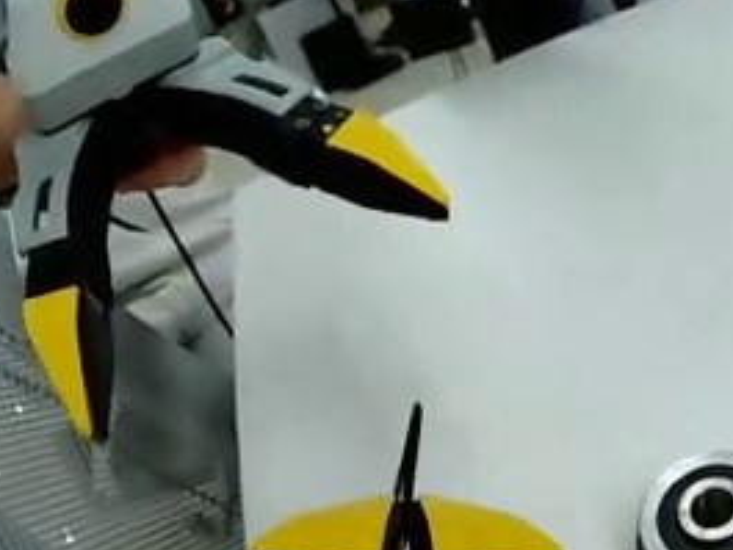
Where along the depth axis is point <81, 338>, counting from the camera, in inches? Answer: 6.2in
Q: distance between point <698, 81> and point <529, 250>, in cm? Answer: 20.9cm
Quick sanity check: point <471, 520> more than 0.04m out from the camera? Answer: yep
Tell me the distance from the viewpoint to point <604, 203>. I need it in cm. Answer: 29.1cm
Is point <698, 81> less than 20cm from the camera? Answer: nope
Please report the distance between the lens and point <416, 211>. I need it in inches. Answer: 7.4in
